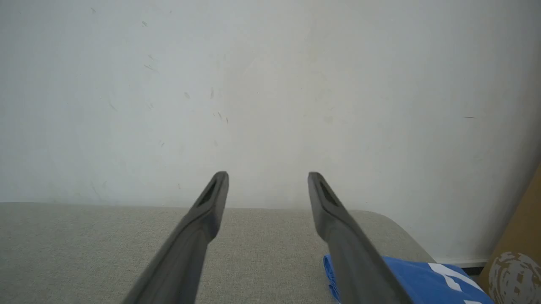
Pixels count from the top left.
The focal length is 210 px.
Camera distance of the point at (268, 281)? In cm, please. Digits only.
Answer: 29.4
Distance from the point at (224, 78) to the point at (251, 48)? In cm, please. Digits only.
Answer: 9.5
The point at (251, 48) is how far from the camera? In cm, please. Digits only.
Answer: 49.3
Would you say the point at (444, 185) or the point at (224, 78) is farther from the camera?
Answer: point at (444, 185)
Measure the straight-line distance from the point at (469, 70) to the point at (444, 185). In cm, please. Digits only.
Answer: 31.5
